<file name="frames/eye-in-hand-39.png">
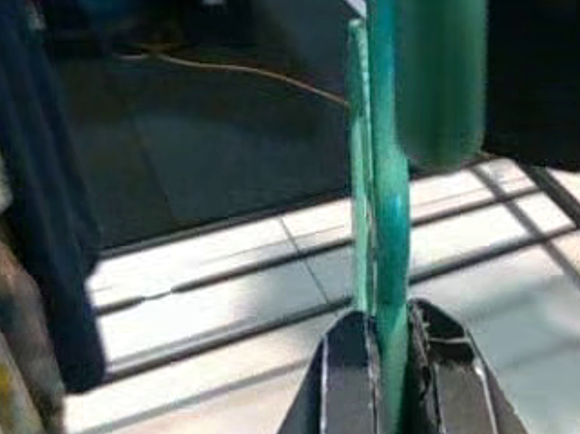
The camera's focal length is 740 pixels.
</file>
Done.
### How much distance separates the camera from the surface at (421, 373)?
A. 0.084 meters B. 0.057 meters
A. 0.084 meters

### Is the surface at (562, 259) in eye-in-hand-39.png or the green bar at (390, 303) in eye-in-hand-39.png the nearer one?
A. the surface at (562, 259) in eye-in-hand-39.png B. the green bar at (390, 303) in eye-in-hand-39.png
B. the green bar at (390, 303) in eye-in-hand-39.png

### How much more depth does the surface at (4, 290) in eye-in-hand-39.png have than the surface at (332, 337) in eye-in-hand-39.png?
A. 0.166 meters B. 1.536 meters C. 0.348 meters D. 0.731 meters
C. 0.348 meters

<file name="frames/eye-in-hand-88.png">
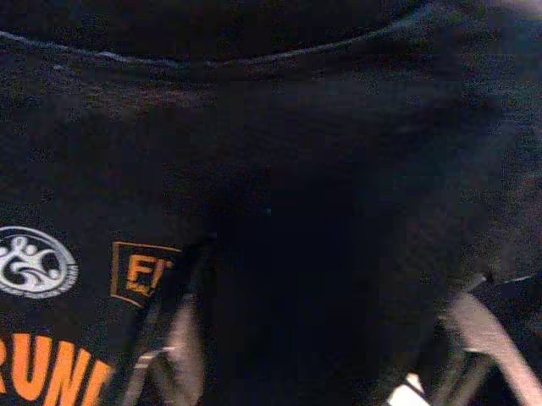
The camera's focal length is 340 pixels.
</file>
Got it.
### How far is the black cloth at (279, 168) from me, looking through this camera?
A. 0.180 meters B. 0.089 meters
B. 0.089 meters

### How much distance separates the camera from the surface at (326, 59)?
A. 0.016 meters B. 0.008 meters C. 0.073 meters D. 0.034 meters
C. 0.073 meters

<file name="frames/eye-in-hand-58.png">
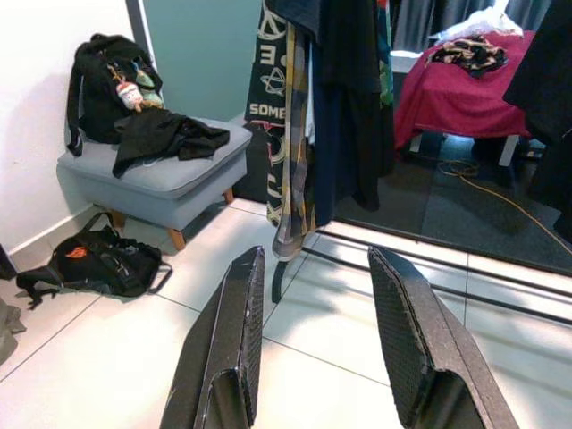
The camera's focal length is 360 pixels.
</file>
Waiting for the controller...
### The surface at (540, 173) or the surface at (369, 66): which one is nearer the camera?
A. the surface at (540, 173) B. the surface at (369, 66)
B. the surface at (369, 66)

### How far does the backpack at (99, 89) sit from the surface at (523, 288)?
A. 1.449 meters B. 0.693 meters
A. 1.449 meters

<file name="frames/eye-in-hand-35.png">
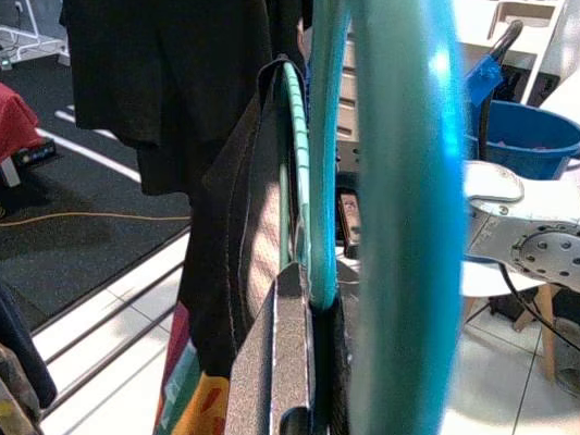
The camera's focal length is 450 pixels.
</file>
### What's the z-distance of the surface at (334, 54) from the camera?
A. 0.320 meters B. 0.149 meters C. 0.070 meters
C. 0.070 meters

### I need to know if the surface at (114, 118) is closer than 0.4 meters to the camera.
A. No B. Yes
A. No

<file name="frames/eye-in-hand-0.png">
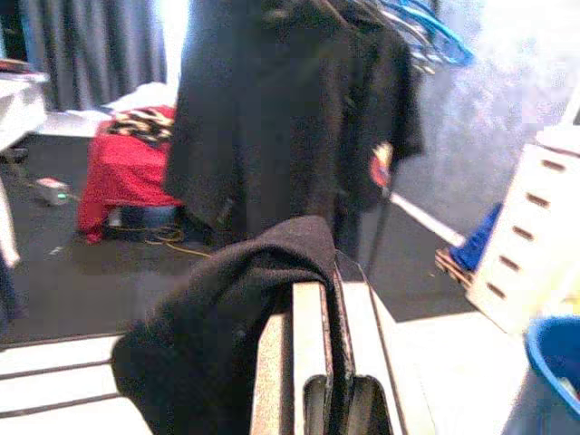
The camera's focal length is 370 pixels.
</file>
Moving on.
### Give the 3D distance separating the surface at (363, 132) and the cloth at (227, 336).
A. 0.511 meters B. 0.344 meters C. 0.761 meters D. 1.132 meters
A. 0.511 meters

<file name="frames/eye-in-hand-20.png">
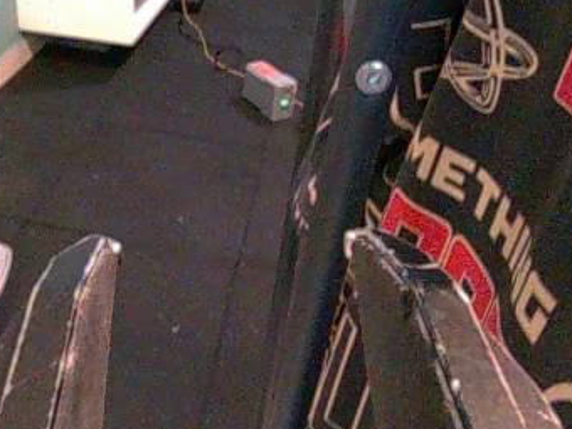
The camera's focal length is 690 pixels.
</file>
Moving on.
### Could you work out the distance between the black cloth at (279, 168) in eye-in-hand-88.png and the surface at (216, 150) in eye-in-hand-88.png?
0.017 meters

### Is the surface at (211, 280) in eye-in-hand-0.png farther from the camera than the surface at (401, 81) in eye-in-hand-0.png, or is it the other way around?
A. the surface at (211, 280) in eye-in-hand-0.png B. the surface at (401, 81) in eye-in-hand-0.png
B. the surface at (401, 81) in eye-in-hand-0.png

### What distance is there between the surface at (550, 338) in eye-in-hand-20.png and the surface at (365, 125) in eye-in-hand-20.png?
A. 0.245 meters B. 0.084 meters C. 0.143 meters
B. 0.084 meters

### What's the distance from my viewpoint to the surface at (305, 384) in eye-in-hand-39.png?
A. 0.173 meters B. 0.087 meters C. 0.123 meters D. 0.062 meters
B. 0.087 meters

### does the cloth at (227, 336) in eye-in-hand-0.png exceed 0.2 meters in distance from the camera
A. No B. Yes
A. No

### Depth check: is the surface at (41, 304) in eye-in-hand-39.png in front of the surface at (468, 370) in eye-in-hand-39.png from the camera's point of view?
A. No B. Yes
A. No

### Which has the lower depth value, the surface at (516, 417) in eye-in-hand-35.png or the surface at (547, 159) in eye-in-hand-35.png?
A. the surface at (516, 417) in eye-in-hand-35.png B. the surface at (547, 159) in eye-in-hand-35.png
B. the surface at (547, 159) in eye-in-hand-35.png

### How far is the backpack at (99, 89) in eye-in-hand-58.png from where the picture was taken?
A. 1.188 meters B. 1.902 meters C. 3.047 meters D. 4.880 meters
A. 1.188 meters

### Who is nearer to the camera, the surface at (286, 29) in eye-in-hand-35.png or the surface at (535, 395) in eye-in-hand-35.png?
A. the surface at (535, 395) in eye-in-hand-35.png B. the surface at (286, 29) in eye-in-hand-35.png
B. the surface at (286, 29) in eye-in-hand-35.png

